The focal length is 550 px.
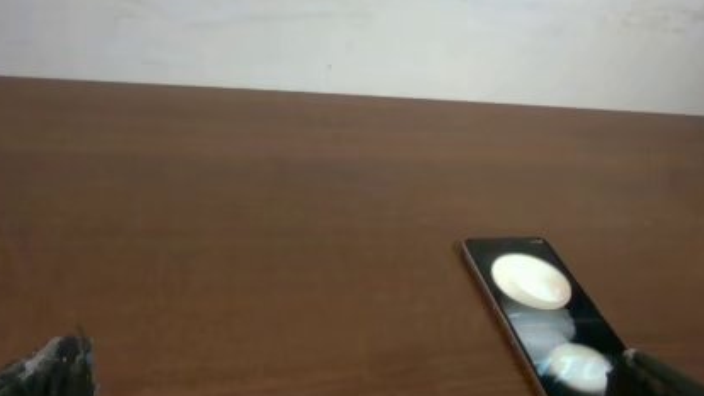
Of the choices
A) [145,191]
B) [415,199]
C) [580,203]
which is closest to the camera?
[145,191]

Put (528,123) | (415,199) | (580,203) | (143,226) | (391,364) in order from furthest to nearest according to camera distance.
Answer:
(528,123)
(580,203)
(415,199)
(143,226)
(391,364)

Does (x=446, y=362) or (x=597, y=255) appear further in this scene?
(x=597, y=255)

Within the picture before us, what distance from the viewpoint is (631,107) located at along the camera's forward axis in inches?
28.41

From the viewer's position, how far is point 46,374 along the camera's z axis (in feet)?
0.273

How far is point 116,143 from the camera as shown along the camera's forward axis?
0.479 meters

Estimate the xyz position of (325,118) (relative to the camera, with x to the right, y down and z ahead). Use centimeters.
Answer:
(-2.7, -8.4, 57.8)

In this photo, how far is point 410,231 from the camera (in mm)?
431

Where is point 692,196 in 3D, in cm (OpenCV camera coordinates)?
(34.4, -0.2, 54.8)

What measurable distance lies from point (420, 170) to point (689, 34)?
43.2 centimetres

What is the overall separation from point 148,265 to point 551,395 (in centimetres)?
25.5

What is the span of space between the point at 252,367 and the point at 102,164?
0.785 ft

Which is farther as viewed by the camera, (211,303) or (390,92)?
(390,92)

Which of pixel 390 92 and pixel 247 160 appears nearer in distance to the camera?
pixel 247 160

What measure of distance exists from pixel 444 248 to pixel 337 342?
12.8 cm

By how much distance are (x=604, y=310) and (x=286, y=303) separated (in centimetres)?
22.0

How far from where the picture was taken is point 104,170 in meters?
0.441

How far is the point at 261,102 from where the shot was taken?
587 millimetres

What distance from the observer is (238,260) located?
374 millimetres

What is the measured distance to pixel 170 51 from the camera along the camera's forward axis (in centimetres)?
57.0

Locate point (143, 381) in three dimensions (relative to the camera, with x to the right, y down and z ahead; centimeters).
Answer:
(-10.7, 9.4, 28.6)

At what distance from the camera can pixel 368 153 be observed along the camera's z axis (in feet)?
1.726

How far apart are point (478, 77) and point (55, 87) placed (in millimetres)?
461
